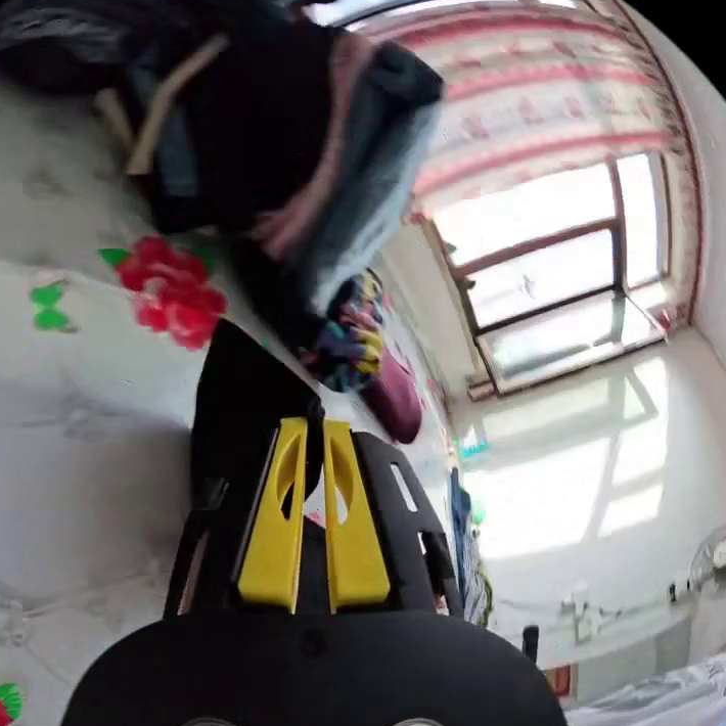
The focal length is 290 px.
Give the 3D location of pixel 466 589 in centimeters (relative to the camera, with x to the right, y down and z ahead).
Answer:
(49.2, 93.1, 94.9)

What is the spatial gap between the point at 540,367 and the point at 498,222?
1251mm

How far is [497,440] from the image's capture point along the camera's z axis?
2.214m

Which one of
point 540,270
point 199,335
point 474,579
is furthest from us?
point 540,270

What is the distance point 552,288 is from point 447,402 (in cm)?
135.5

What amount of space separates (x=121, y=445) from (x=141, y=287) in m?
0.165

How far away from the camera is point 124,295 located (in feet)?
0.706

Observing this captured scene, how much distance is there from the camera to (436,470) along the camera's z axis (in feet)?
4.048

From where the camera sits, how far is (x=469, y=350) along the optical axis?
232.0cm

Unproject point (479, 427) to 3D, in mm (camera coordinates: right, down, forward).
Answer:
(1017, 520, 2367)

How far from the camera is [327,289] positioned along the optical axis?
0.419m

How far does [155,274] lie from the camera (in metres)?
0.260

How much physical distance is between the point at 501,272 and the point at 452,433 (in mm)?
1320

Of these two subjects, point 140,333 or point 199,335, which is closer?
point 140,333

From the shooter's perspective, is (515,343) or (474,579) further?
(515,343)

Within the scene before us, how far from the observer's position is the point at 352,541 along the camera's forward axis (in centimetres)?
6.5

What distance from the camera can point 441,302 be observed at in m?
2.076

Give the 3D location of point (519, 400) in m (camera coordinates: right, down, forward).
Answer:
(1.360, 0.265, 2.302)

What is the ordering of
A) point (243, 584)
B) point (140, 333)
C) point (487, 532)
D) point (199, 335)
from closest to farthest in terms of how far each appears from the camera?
point (243, 584) < point (140, 333) < point (199, 335) < point (487, 532)

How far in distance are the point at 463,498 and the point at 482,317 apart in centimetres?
149.7

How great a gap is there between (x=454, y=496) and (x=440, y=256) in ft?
4.898

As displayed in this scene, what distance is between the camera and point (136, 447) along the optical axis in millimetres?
175

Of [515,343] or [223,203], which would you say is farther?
[515,343]
